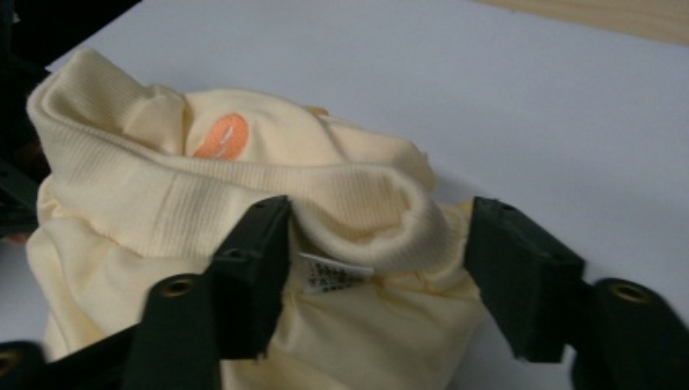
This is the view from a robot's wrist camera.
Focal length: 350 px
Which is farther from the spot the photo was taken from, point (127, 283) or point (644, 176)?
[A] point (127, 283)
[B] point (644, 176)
B
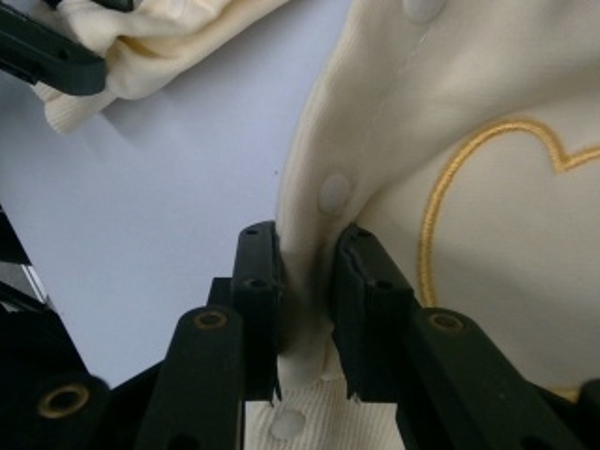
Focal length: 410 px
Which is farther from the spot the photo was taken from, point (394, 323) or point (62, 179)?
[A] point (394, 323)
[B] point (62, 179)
B
